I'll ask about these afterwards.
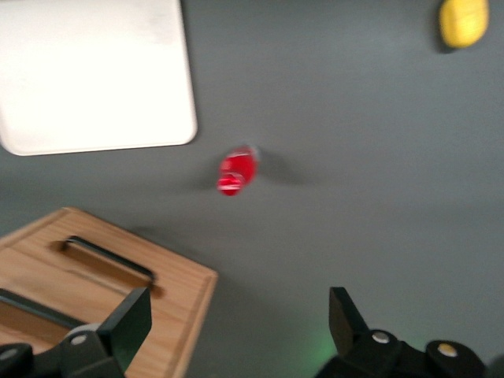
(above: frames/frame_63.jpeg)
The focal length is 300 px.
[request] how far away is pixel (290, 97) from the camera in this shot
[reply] about 0.526 m
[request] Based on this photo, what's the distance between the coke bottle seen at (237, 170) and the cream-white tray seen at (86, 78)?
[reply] about 0.338 m
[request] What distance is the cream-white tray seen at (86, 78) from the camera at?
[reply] about 0.532 m
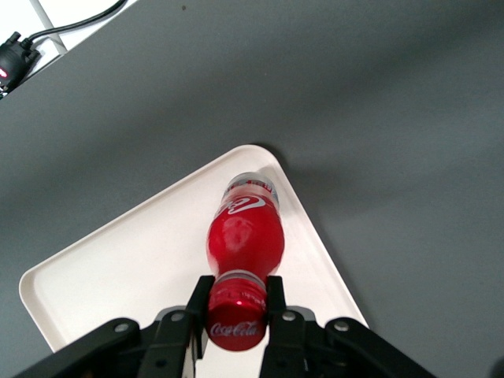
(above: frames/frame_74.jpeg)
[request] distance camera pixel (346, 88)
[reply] about 0.291 m
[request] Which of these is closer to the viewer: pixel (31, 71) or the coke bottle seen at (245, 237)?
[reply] the coke bottle seen at (245, 237)
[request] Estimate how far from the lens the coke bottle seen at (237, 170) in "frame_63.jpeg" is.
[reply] about 0.427 m
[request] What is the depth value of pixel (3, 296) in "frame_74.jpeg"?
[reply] about 0.389 m
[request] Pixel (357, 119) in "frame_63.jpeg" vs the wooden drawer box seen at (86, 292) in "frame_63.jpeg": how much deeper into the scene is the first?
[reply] about 0.077 m
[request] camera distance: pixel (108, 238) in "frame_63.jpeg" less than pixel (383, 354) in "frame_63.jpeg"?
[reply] nope
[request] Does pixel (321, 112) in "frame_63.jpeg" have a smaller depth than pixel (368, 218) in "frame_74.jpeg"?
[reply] nope
